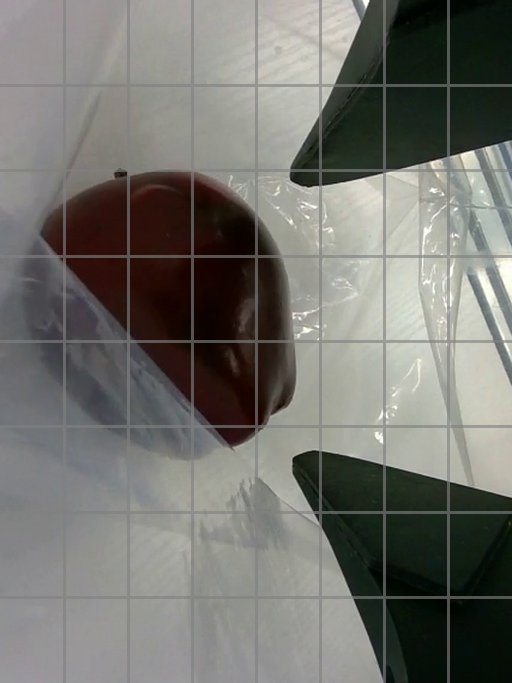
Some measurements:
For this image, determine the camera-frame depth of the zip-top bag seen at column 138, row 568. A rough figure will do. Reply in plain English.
It's 0.18m away.

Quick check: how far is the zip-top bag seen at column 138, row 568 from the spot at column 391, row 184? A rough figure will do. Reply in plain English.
Straight line: 0.22m.

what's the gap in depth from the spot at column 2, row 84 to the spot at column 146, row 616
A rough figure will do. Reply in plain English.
0.03m.

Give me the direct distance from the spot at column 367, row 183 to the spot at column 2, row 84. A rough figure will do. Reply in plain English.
0.17m or so.

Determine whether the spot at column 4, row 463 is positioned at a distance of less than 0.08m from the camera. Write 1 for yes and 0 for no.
0

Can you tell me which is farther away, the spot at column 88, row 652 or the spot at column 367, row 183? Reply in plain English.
The spot at column 367, row 183 is the more distant one.

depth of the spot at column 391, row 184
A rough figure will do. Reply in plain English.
About 0.25m.

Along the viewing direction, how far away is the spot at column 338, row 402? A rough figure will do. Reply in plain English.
The camera is 0.23m from the spot at column 338, row 402.

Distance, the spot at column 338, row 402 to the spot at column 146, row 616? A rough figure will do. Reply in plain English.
About 0.12m apart.

